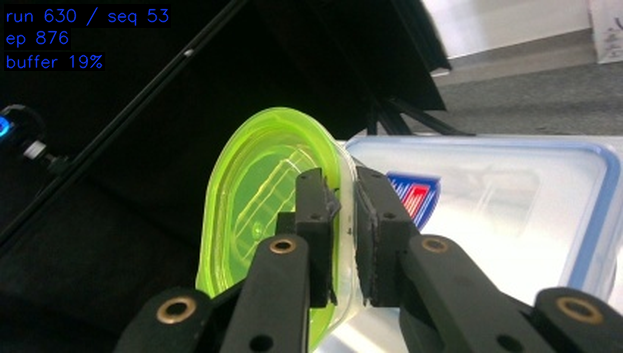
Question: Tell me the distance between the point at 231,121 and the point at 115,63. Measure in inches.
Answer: 16.9 inches.

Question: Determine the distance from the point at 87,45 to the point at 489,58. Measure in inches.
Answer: 69.3 inches.

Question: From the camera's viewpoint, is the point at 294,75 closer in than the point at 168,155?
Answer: No.

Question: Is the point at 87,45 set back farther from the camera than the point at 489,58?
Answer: No.

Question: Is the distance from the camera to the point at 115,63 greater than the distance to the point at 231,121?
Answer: No.

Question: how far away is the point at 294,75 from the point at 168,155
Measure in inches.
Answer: 24.1 inches.

